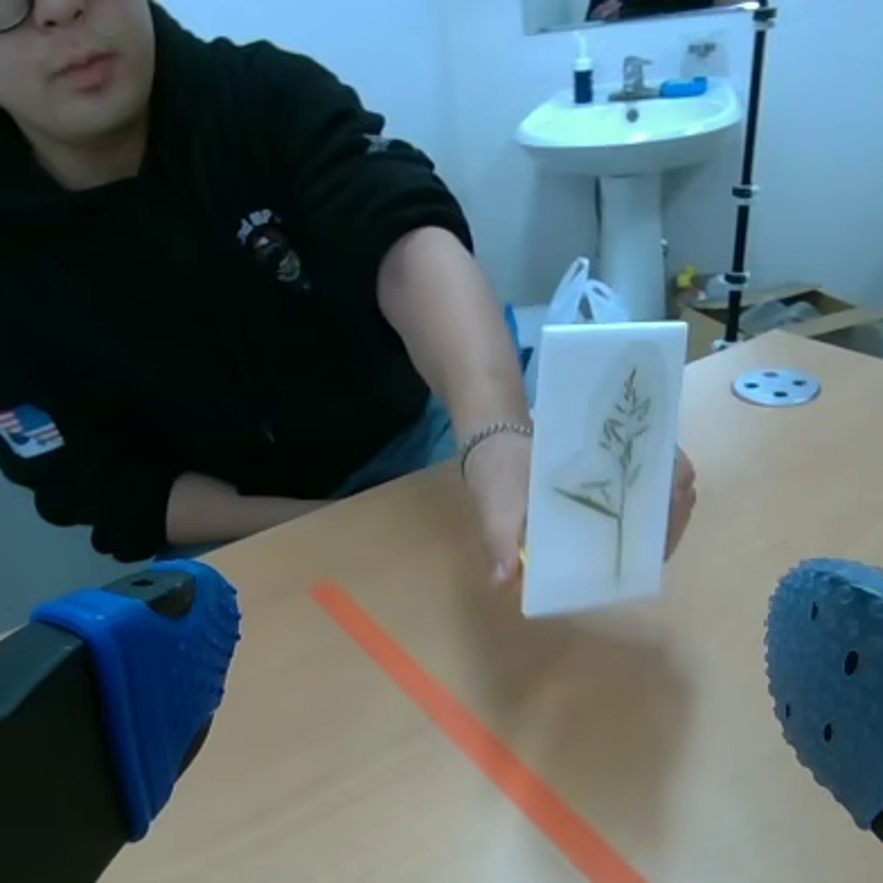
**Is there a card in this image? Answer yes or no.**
Yes

